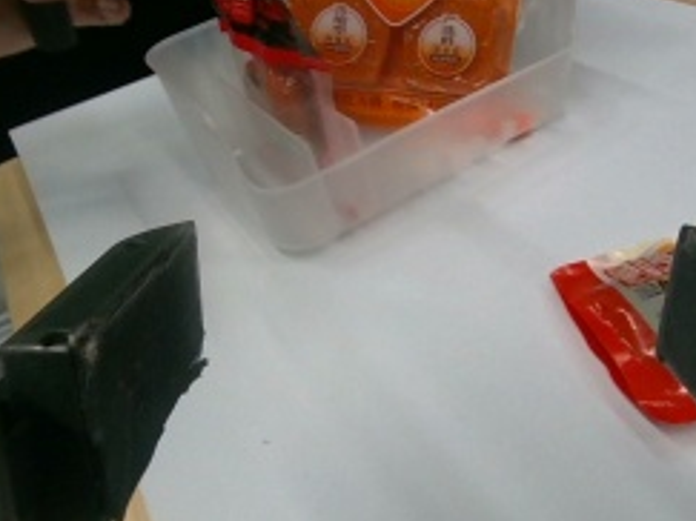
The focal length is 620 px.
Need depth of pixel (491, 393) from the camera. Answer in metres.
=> Close to 0.258 m.
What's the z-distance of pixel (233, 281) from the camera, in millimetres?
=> It's about 340 mm away.
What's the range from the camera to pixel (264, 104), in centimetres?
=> The camera is 34.2 cm from pixel (264, 104).
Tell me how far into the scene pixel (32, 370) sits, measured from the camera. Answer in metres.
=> Depth: 0.063 m.
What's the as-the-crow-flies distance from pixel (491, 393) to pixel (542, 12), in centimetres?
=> Roughly 24.8 cm.
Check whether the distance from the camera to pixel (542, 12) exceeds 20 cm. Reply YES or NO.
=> YES
